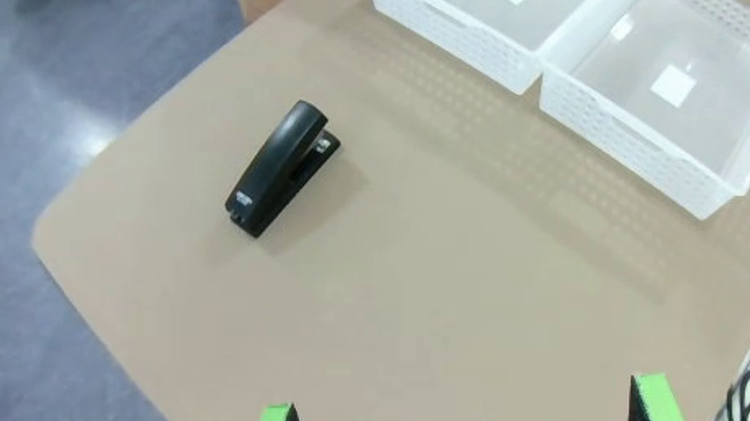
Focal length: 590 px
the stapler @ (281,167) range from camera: 48 centimeters
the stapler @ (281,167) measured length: 12 centimeters
